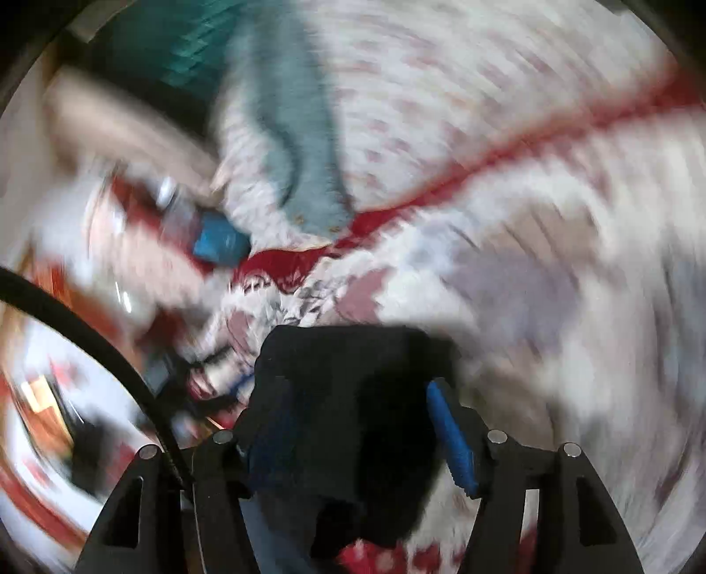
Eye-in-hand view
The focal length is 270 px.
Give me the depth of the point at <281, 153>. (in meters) 0.526 m
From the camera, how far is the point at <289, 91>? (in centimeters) 41.8 cm
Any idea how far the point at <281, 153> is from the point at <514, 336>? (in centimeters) 60.2 cm
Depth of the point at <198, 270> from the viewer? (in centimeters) 108.4 cm
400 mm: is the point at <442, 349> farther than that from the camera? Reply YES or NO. NO
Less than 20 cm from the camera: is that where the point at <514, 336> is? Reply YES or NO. YES
